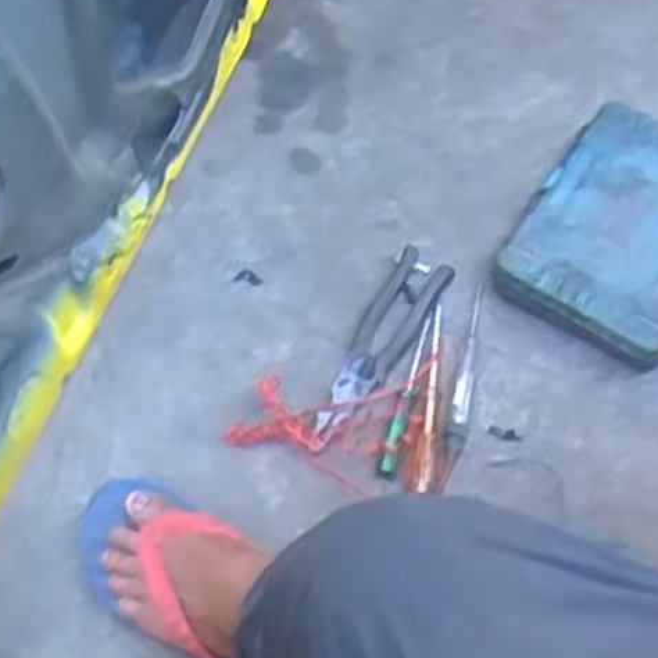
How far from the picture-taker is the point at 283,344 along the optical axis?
101.1 cm

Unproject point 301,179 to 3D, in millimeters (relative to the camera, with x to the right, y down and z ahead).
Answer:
(-27, -151, 1094)

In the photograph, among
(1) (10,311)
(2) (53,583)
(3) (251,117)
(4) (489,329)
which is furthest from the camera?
(3) (251,117)

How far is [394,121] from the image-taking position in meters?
1.118

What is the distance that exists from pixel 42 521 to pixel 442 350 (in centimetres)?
37.8

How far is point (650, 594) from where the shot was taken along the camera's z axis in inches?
15.72

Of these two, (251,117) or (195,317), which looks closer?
(195,317)

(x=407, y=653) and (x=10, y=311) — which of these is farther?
(x=10, y=311)

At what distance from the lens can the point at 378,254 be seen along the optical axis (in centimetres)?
106.9

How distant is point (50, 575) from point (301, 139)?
0.486 meters

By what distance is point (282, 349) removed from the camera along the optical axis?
1.009m

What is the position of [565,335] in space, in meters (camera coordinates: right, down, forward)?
(0.220, 0.006, 1.007)

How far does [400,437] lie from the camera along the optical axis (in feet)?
3.052

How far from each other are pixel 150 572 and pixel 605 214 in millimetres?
511

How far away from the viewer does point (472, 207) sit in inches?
41.49

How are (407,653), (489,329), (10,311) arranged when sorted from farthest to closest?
(489,329)
(10,311)
(407,653)

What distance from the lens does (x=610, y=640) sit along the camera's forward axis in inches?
14.90

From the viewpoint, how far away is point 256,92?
1152 millimetres

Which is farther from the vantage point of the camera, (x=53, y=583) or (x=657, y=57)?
(x=657, y=57)

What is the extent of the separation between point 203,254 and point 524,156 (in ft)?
1.107

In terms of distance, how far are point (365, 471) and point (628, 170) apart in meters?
0.376

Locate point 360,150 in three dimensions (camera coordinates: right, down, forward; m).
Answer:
(0.032, -0.183, 1.108)

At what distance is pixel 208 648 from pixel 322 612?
450mm
